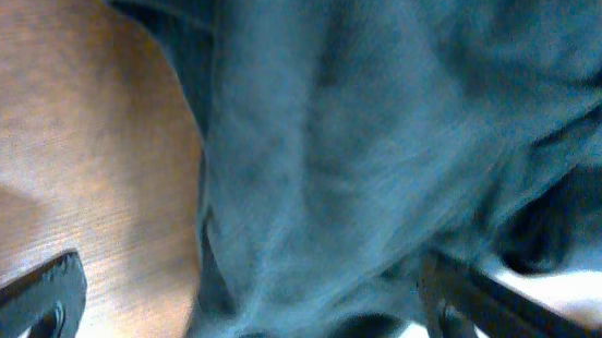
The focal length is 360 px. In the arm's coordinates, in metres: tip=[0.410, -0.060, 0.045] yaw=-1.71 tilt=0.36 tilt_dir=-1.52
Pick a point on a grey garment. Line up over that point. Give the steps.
Grey garment: at (387, 65)
Spot straight below the gripper: (229, 226)
Offset right in the image ≈ 0.044 m
Offset up in the image ≈ 0.050 m
Image right, in the arm's axes = (cos(yaw), sin(yaw)) = (cos(-1.71), sin(-1.71)) = (-0.139, -0.990)
Image up, in the arm's axes = (-sin(yaw), cos(yaw)) = (0.990, -0.139)
Move = offset right * image right + offset up * image up = 0.044 * (-0.139, -0.990) + 0.050 * (0.990, -0.139) = (0.043, -0.051) m
Goal = tip + move = (0.410, -0.060) + (0.043, -0.051) = (0.453, -0.111) m
Length of the move = sqrt(0.043^2 + (-0.051)^2) = 0.067 m
Lined up to begin with (within 0.02 m)? 0.067 >= 0.02, so no
